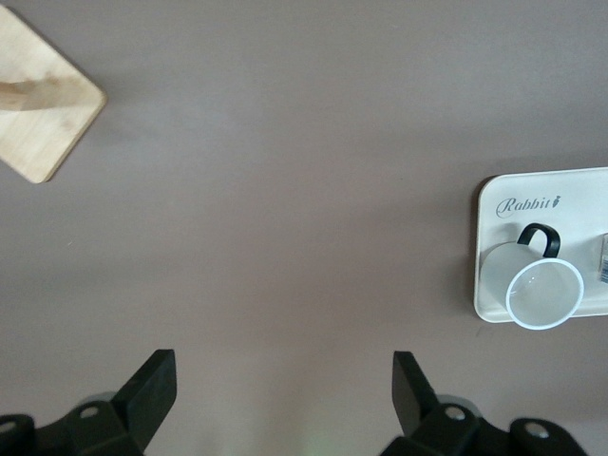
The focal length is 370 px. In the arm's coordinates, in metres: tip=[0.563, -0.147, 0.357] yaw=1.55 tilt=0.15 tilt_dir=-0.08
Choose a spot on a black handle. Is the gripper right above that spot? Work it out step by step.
Black handle: pixel (552, 251)
Going straight down, the gripper lands at: (301, 215)
Gap right in the image ~ 0.308 m
Gap up in the image ~ -0.035 m
Image right, in the arm's axes = (cos(yaw), sin(yaw)) = (cos(1.55), sin(1.55)) = (0.021, 1.000)
Image up, in the arm's axes = (-sin(yaw), cos(yaw)) = (-1.000, 0.021)
Move = gap right * image right + gap up * image up = 0.308 * (0.021, 1.000) + (-0.035) * (-1.000, 0.021) = (0.041, 0.307) m
Goal = tip + move = (0.563, -0.147) + (0.041, 0.307) = (0.604, 0.160) m
Distance to move = sqrt(0.041**2 + 0.307**2) = 0.310 m
Lined up (within 0.02 m)? 0.310 >= 0.02, so no
